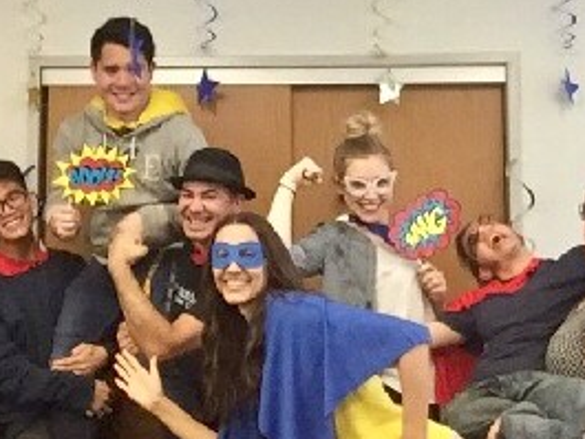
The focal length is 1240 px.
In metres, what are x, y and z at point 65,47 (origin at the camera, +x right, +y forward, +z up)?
(-0.78, 4.24, 0.59)

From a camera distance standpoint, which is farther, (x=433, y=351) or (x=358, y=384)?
(x=433, y=351)

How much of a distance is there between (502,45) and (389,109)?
1.45 feet

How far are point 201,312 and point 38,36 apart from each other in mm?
1597

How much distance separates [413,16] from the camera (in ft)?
13.9

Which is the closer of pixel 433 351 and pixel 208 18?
pixel 433 351

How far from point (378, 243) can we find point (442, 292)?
24 cm

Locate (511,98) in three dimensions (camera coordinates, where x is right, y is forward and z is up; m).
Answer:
(0.74, 4.21, 0.41)

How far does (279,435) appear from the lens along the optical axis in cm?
263

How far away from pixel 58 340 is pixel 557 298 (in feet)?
4.57

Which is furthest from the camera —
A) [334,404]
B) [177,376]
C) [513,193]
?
[513,193]

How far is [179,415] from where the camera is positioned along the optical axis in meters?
2.82

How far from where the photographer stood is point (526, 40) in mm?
4234

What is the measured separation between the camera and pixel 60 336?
3.51 meters

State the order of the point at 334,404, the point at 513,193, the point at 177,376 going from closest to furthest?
the point at 334,404 → the point at 177,376 → the point at 513,193

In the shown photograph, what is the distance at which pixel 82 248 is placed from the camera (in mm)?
4058

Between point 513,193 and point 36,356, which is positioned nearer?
point 36,356

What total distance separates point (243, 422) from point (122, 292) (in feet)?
1.84

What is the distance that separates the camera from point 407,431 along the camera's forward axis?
2583mm

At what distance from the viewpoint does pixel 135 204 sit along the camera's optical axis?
3510mm

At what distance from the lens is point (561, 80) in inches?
166

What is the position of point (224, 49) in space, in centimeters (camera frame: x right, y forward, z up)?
(-24, 424, 58)

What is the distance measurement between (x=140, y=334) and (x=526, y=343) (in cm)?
98
